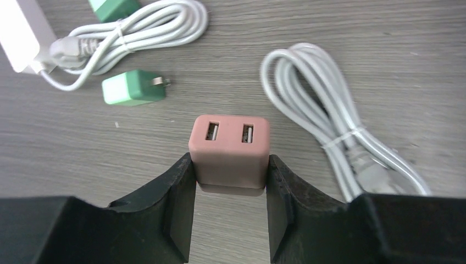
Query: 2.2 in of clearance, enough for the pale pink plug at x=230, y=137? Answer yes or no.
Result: Yes.
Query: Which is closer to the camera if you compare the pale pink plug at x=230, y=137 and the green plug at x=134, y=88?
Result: The pale pink plug.
